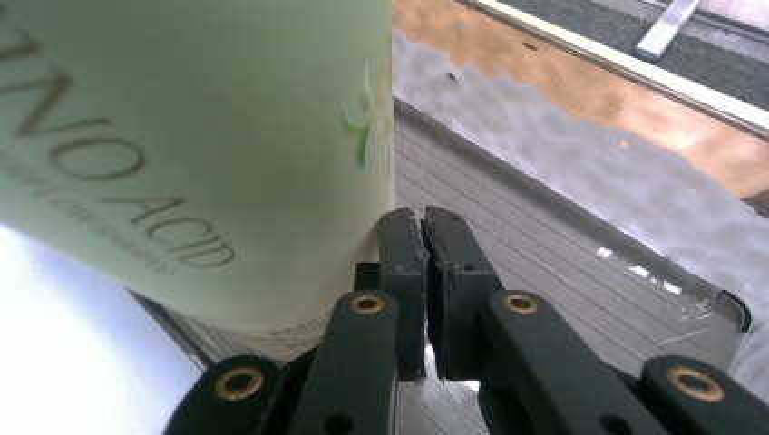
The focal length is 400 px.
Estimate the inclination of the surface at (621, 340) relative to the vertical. about 88 degrees
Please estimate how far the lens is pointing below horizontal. about 64 degrees
